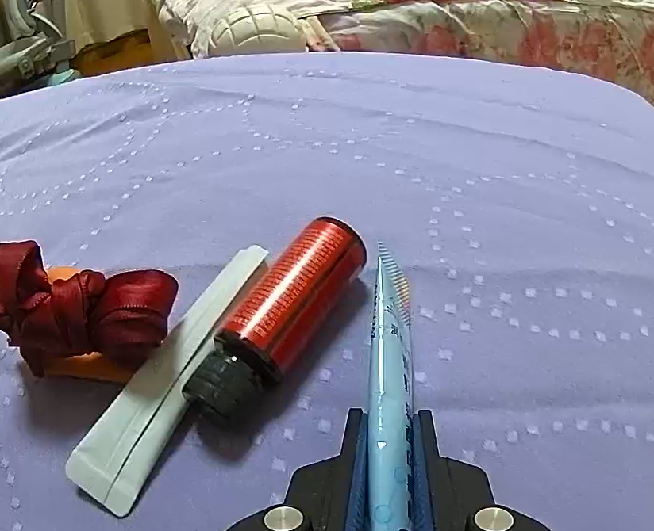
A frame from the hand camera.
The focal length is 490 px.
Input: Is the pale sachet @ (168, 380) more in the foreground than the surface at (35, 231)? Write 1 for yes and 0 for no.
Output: 1
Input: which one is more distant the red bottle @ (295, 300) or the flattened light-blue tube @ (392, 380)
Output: the red bottle
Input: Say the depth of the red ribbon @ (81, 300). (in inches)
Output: approximately 5.0 inches
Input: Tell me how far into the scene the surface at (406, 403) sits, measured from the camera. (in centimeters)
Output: approximately 11.3 centimeters
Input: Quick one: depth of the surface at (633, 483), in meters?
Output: approximately 0.103 meters
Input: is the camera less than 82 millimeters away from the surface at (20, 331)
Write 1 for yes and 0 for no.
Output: 0
